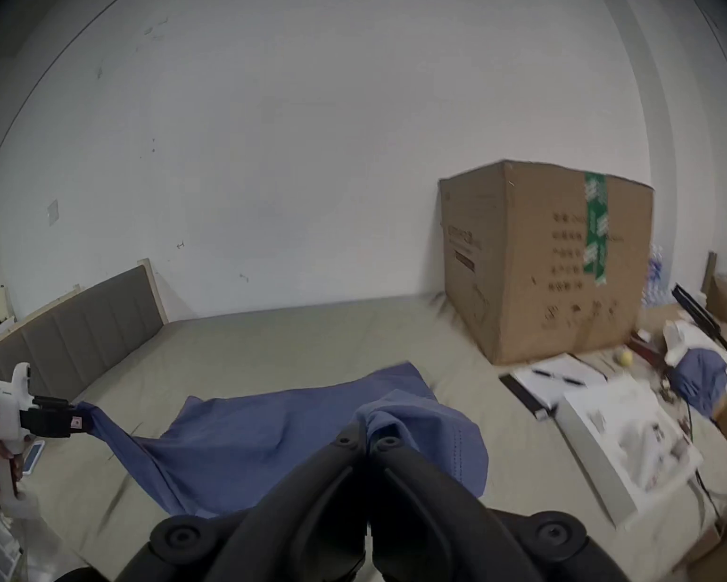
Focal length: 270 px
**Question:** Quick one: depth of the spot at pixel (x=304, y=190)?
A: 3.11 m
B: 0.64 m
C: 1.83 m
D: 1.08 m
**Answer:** D

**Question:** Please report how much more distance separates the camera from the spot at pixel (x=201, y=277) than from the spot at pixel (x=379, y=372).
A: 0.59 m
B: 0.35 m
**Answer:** A

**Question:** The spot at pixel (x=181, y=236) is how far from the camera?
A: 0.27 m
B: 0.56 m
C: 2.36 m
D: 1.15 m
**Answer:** D

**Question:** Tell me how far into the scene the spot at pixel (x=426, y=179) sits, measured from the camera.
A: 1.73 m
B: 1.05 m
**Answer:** B

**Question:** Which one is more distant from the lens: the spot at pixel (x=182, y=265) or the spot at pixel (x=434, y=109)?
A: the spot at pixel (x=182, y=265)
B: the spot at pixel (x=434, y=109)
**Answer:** A

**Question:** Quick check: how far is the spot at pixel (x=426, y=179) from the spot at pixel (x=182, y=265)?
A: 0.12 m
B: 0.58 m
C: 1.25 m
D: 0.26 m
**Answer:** C

